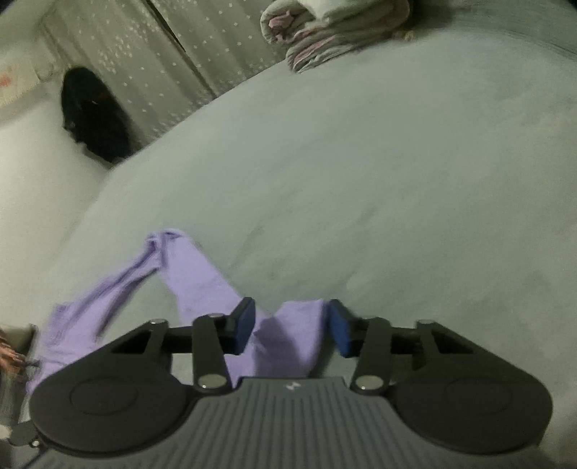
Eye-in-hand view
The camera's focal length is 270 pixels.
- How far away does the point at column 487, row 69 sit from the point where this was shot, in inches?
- 9.6 inches
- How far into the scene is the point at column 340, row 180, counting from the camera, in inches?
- 9.7 inches
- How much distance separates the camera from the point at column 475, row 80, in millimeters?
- 244 millimeters
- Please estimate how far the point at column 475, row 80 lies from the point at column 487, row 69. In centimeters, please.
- 4.7 centimeters
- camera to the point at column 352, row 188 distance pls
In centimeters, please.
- 22.9 centimeters
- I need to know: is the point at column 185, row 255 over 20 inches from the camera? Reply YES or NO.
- NO
